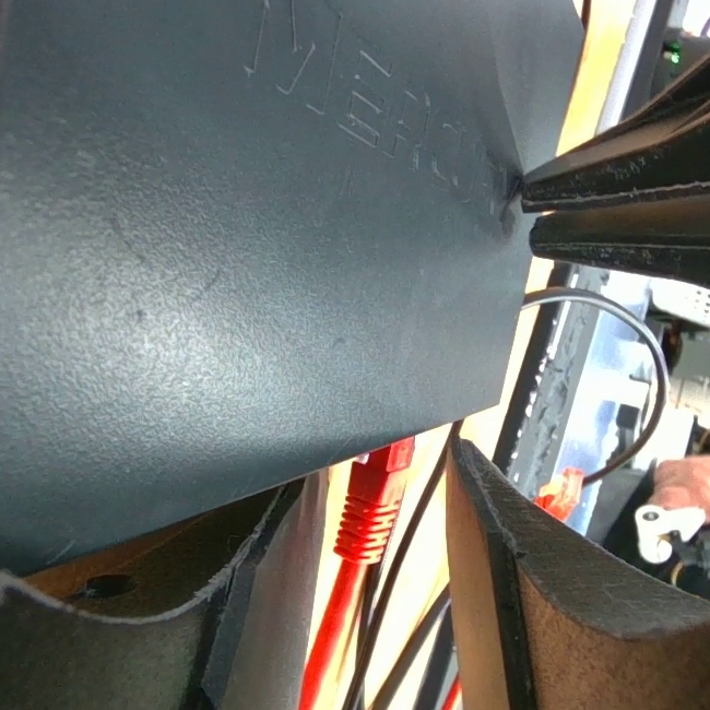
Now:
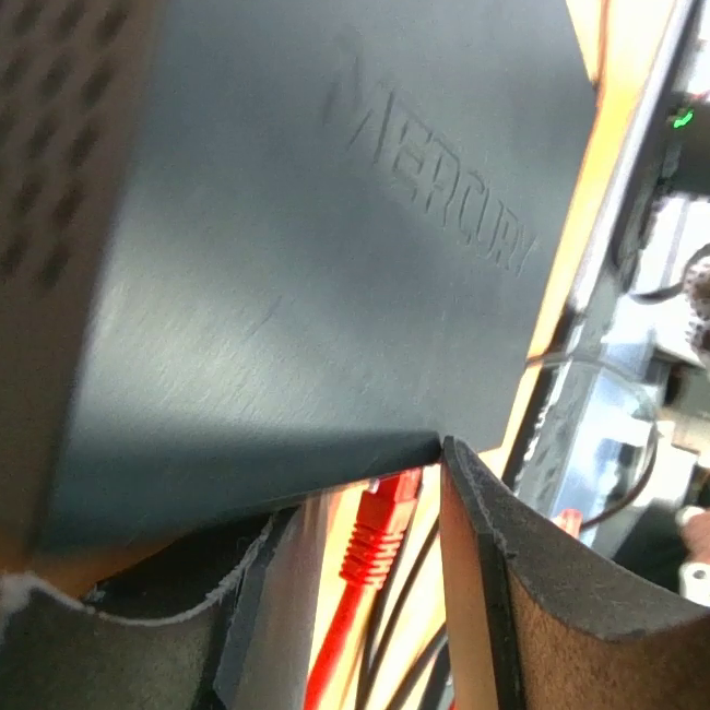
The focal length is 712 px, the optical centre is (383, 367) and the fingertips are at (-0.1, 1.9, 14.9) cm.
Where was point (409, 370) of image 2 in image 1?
[386, 333]
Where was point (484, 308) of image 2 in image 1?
[469, 259]
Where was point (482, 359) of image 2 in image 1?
[472, 315]
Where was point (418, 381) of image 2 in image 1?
[398, 345]
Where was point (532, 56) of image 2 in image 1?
out of view
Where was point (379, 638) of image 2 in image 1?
[376, 606]
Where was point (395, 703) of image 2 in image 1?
[397, 674]
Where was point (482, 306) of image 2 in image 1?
[466, 257]
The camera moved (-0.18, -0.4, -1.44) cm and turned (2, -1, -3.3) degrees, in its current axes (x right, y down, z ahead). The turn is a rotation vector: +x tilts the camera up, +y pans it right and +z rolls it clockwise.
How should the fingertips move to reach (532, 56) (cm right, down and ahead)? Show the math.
Same point in image 1: out of view, so can't triangulate
Estimated depth ≈ 14.2 cm
Right of the camera = (x - centre x) · depth / focal length = (532 - 383) · 14.2 / 712 = 3.0 cm
Down from the camera = (y - centre y) · depth / focal length = (56 - 367) · 14.2 / 712 = -6.2 cm
From the fingertips = (right, down, depth) - fingertips = (3.0, -6.2, 14.2) - (-0.1, 1.9, 14.9) = (3.1, -8.1, -0.7) cm
Between the fingers? no
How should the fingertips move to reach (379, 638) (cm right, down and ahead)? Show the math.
Same point in image 1: (376, 606)
Lens distortion: small
Corrected for the turn = (376, 606) rotated by (-2, 1, 3.3) degrees = (374, 633)
Disparity in x = 374 - 379 = -5 px, too small to triangulate
Estimated depth ≈ 22.1 cm
Right of the camera = (x - centre x) · depth / focal length = (379 - 383) · 22.1 / 712 = -0.1 cm
Down from the camera = (y - centre y) · depth / focal length = (638 - 367) · 22.1 / 712 = 8.4 cm
From the fingertips = (right, down, depth) - fingertips = (-0.1, 8.4, 22.1) - (-0.1, 1.9, 14.9) = (0.0, 6.5, 7.2) cm
Between the fingers? no
